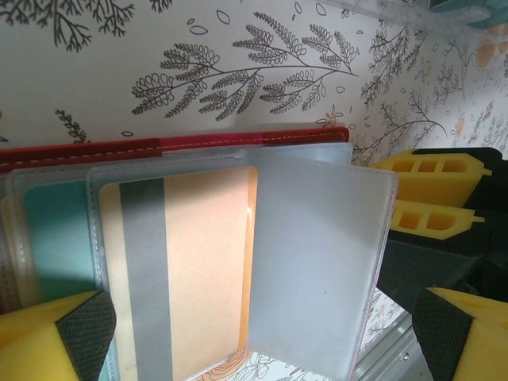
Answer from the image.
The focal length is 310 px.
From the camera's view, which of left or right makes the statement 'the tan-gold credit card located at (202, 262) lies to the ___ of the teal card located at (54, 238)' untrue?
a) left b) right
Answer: a
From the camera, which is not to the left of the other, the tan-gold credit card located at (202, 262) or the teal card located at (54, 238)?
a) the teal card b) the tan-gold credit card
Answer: b
